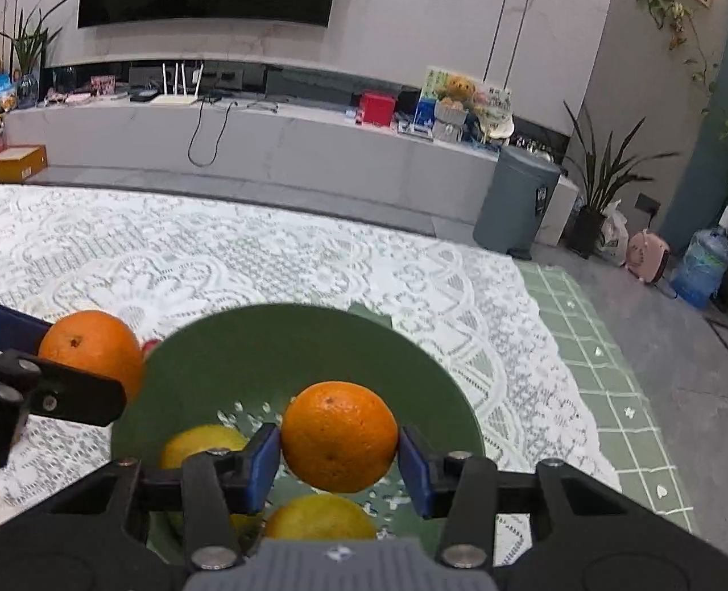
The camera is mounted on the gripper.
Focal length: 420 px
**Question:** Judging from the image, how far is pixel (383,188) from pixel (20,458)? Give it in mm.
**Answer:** 1678 mm

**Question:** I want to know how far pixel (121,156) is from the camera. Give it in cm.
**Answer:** 165.1 cm

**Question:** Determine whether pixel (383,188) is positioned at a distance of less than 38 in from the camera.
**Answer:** No

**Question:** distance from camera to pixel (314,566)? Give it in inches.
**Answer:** 1.9 in

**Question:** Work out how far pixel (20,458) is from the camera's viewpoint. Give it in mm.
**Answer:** 212 mm

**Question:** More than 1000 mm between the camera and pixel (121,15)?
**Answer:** Yes

